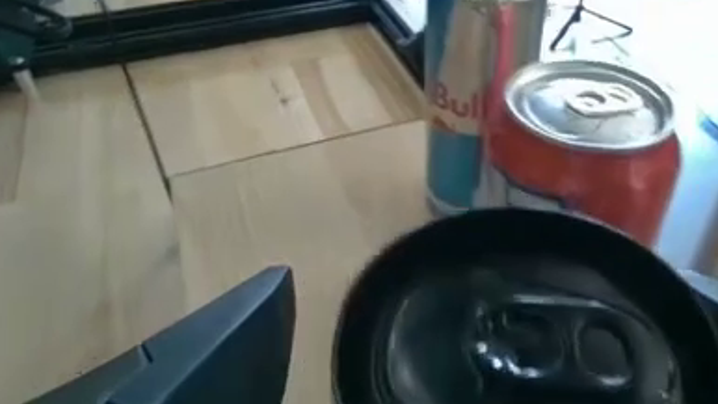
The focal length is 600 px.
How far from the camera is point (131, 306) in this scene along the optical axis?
35.7 centimetres

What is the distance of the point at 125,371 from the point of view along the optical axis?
70 millimetres

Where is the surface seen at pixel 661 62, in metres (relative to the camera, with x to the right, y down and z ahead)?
(1.154, -0.533, 2.165)

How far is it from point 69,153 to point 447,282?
0.44m

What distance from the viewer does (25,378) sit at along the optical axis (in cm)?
32.7

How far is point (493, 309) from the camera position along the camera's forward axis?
9.0 centimetres

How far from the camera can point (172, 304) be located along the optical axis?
356 millimetres

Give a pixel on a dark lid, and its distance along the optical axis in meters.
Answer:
(532, 354), 0.084 meters

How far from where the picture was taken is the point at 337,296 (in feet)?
0.96

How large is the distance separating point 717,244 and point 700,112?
209.7cm

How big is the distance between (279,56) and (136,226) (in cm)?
23.1

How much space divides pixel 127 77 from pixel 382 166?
0.30 metres

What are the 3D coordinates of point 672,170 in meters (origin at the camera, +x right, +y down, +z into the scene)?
(0.096, -0.010, 0.174)

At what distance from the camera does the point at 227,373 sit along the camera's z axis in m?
0.08

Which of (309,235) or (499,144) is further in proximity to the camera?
(309,235)

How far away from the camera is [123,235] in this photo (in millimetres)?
401

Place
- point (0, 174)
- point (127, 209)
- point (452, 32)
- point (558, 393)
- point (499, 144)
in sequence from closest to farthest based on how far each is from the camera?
1. point (558, 393)
2. point (499, 144)
3. point (452, 32)
4. point (127, 209)
5. point (0, 174)

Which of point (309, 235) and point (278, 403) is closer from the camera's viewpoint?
point (278, 403)
